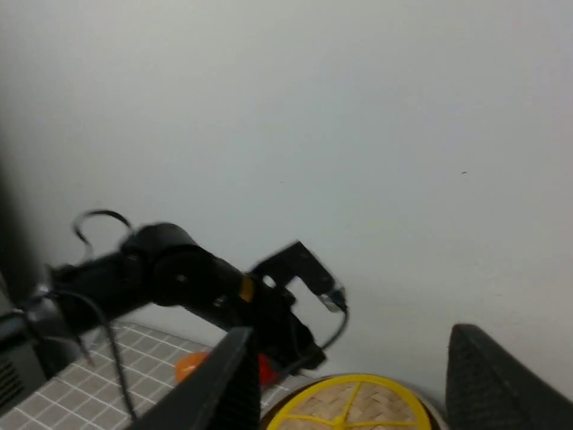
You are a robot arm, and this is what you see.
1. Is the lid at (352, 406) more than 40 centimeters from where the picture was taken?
Yes.
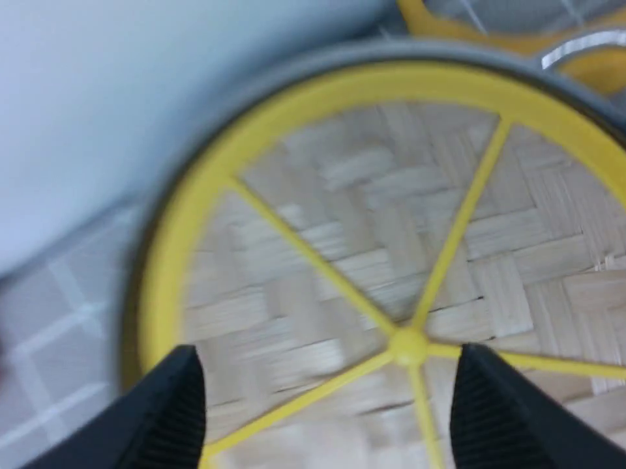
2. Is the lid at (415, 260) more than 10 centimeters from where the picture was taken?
Yes.
